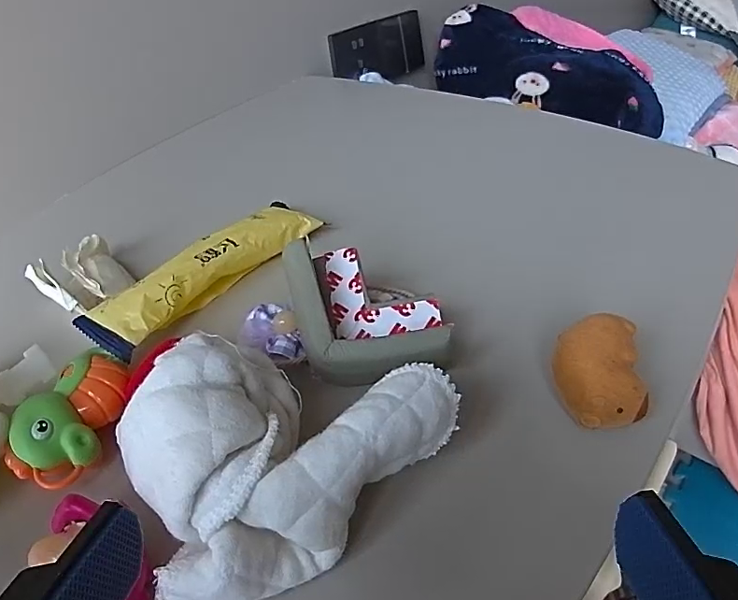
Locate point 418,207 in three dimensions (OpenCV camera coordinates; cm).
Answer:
(3.1, -5.8, 35.8)

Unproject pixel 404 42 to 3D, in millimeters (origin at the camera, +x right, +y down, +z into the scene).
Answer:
(48, -355, 735)

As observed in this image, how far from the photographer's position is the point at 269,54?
0.592 metres

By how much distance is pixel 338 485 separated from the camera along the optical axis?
0.536 ft

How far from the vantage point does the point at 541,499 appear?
7.48 inches

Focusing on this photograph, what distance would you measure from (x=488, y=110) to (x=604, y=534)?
1.299 feet

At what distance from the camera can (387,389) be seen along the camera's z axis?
0.625ft

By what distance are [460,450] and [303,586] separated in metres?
0.078

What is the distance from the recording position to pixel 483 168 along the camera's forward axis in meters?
0.393

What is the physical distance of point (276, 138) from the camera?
0.486 meters

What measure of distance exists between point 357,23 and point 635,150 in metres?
0.418

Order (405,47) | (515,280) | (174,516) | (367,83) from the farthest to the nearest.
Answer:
(405,47), (367,83), (515,280), (174,516)

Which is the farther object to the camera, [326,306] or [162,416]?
[326,306]

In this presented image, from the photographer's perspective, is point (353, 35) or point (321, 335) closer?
point (321, 335)

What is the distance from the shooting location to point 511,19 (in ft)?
2.253

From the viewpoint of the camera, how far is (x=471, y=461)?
207 mm

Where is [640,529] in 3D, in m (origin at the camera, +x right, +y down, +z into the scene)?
(0.049, 0.041, 0.090)

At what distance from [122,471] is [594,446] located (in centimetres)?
19.2

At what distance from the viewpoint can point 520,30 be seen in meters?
0.678

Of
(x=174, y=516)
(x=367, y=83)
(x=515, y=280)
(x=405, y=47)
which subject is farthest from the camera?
(x=405, y=47)

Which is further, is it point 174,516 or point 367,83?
point 367,83

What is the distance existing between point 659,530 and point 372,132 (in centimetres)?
42.8

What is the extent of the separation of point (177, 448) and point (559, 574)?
0.128 meters
